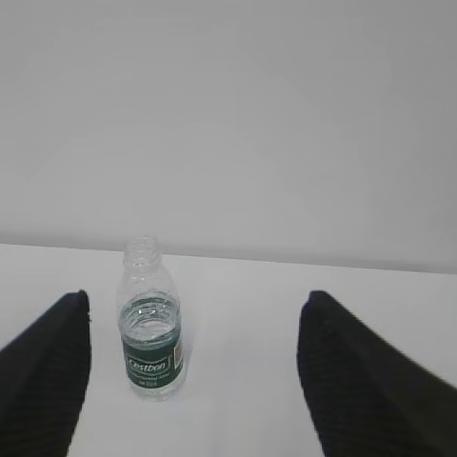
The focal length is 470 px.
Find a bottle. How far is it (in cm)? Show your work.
Pixel: (148, 295)
Edge pixels: (118, 320), (180, 315)
Span in pixels = √((180 - 118)² + (320 - 315)²) = 62 px
True span ≈ 5.6 cm
Distance from the camera = focal length × true span / span in pixels = 470 × 5.6 / 62 = 42.5 cm
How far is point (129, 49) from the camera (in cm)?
51.2
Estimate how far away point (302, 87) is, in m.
0.51
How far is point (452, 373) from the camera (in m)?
0.47
